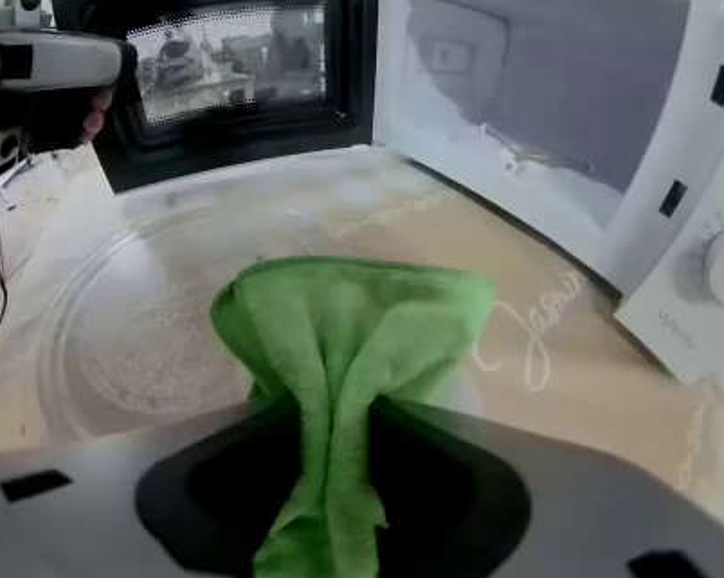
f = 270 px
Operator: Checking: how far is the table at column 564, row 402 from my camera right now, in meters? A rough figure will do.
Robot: roughly 0.14 m
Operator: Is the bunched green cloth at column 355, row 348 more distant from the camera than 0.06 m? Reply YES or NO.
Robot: YES
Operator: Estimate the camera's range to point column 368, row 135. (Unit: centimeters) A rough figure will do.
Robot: roughly 34 cm
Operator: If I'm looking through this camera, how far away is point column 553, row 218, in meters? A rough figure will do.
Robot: roughly 0.21 m
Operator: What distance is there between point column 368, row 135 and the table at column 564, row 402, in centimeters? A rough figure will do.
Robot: roughly 36 cm
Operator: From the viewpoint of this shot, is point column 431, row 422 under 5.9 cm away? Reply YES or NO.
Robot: NO
